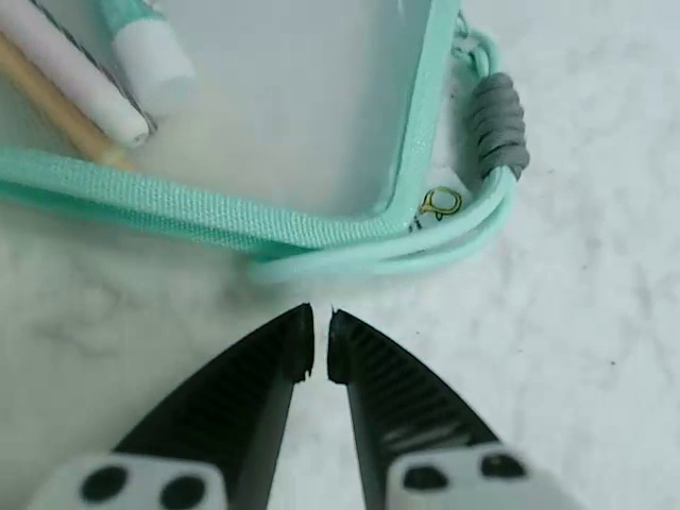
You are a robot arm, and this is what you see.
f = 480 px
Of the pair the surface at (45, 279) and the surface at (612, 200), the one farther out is the surface at (612, 200).
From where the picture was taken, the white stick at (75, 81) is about 14.8 centimetres away.
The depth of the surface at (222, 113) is 16.9 centimetres.
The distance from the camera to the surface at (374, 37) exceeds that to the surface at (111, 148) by 3.3 centimetres.
